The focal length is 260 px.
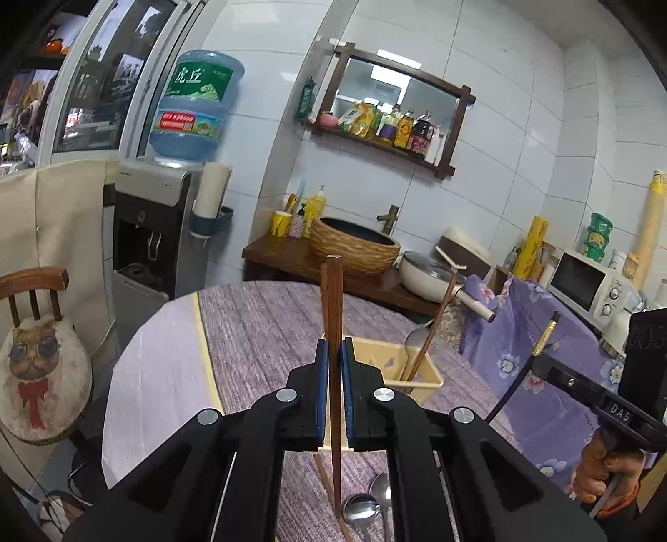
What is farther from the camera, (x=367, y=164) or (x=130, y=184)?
(x=367, y=164)

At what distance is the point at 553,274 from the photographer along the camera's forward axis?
3.046 feet

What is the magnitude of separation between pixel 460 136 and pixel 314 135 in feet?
2.494

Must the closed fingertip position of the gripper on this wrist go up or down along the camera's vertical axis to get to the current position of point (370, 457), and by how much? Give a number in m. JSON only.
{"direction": "down", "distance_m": 0.215}

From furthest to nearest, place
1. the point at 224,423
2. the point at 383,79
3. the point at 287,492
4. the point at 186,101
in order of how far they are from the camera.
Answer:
the point at 383,79
the point at 186,101
the point at 287,492
the point at 224,423

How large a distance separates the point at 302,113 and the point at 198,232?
0.602 meters

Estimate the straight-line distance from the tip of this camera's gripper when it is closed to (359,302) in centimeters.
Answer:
63.0

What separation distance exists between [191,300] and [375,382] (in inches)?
20.02

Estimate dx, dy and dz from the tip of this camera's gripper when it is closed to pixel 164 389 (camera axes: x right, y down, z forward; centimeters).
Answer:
(-23.9, 11.9, 14.8)

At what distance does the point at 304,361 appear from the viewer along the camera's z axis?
0.448 metres

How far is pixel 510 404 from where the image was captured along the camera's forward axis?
778 millimetres

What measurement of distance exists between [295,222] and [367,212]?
36.8 centimetres

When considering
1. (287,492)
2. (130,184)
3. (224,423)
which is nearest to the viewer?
(224,423)

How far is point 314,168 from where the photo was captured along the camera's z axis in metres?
1.184

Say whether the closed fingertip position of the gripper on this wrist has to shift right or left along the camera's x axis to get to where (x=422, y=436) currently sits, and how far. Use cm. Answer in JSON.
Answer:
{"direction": "right", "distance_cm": 2.3}

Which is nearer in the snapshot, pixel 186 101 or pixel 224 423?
pixel 224 423

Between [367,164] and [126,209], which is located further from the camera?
[367,164]

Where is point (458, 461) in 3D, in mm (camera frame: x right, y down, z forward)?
(32, 47, 48)

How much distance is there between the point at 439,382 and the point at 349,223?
98.6cm

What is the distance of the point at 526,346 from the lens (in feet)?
2.858

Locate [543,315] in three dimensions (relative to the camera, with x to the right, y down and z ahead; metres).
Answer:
(0.920, 0.157, 0.837)

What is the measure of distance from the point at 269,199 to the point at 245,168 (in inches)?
7.71

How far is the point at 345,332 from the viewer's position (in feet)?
1.918

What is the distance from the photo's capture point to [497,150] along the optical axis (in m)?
1.072

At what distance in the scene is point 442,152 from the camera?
108.2 cm

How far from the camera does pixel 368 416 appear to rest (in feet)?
0.227

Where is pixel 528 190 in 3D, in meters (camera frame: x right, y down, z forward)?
(1.154, -0.531, 1.130)
